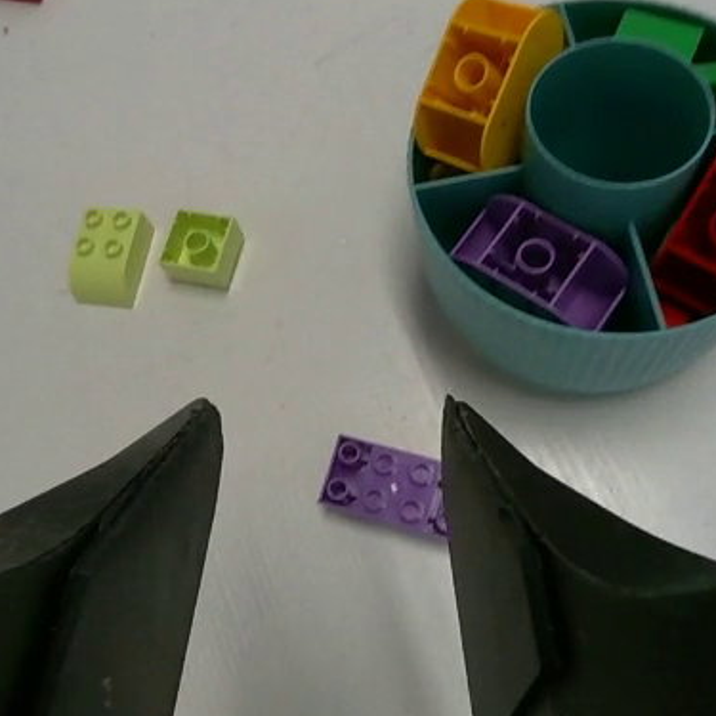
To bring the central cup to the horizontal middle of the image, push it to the left.
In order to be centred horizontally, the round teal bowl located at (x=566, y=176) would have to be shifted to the left.
